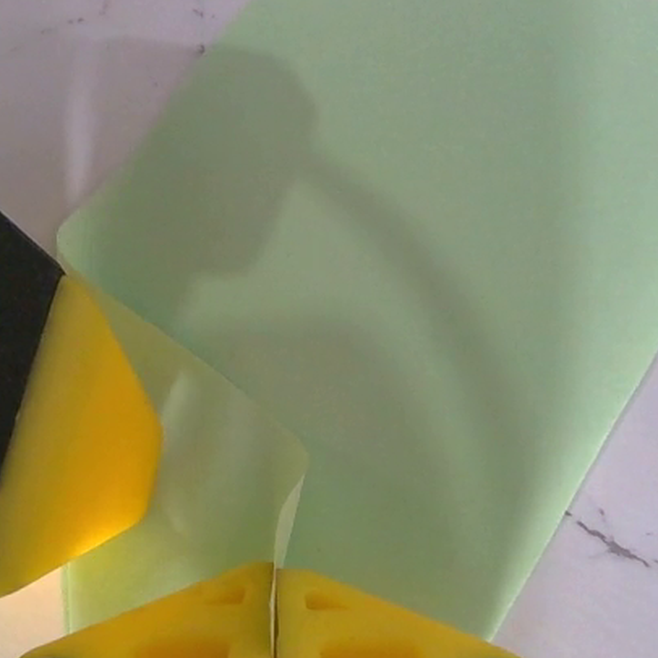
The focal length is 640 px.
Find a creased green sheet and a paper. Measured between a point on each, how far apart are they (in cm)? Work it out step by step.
Creased green sheet: pixel (430, 206), depth ~ 11.1 cm
Paper: pixel (232, 469), depth ~ 10.3 cm
Offset in the image plane ~ 5.6 cm
Depth offset = 11.1 - 10.3 = 0.8 cm
Total distance = sqrt(offset in the image plane**2 + depth offset**2) = sqrt(5.6**2 + 0.8**2) = 5.7 cm
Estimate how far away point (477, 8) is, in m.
0.122
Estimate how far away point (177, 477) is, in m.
0.104
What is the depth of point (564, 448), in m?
0.096
